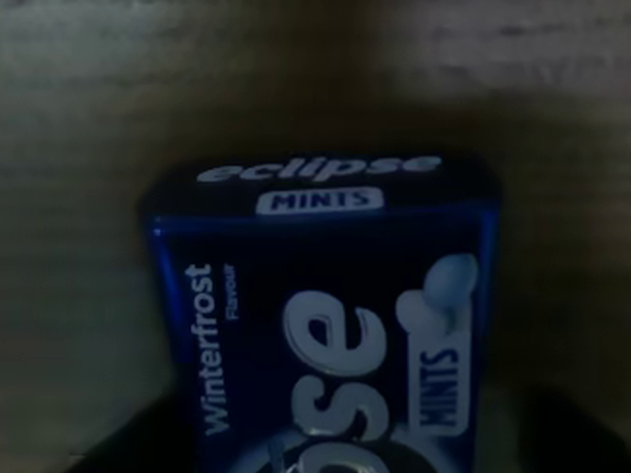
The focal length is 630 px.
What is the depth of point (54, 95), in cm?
8.1
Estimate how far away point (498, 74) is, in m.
0.081
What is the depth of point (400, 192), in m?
0.068
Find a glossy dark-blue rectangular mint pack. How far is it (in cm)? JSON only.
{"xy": [325, 251], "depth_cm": 6.5}
